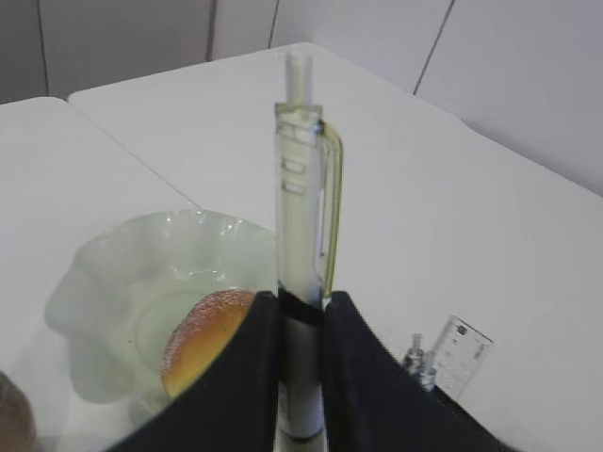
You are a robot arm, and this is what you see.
> If I'm looking through this camera, how far away is the white pen located at [302, 283] in cm?
10.8 cm.
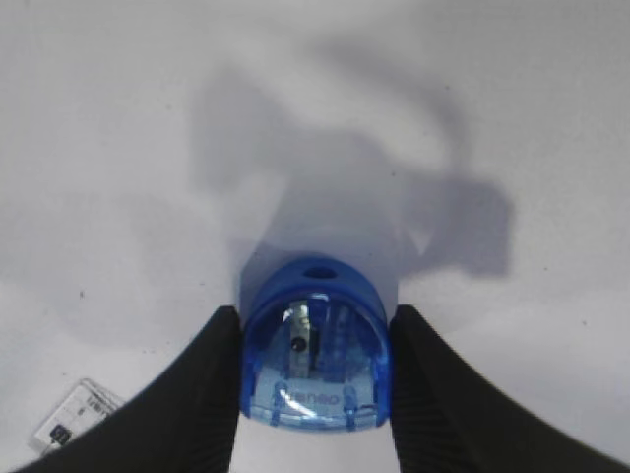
> If I'm looking through this camera, how far away is the sharpener located at [315, 345] in cm?
11.5 cm.
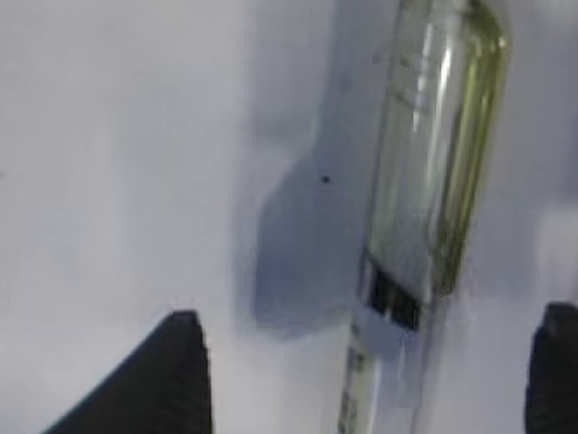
> If I'm looking through this camera, how far away is the pen located at [409, 272] in cm?
12.3 cm.
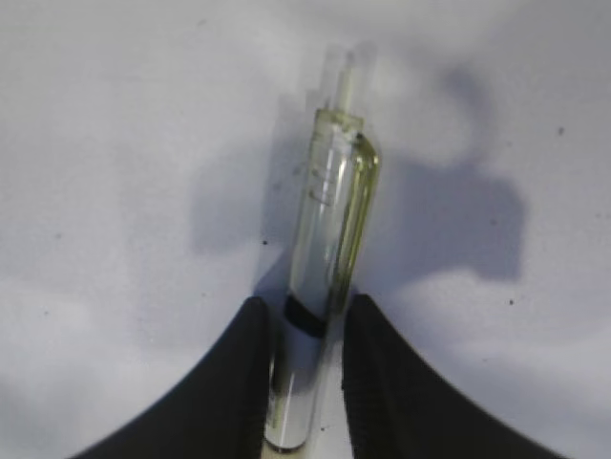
> If I'm looking through this camera, how far away is the pen located at [329, 249] in cm?
10.9 cm.
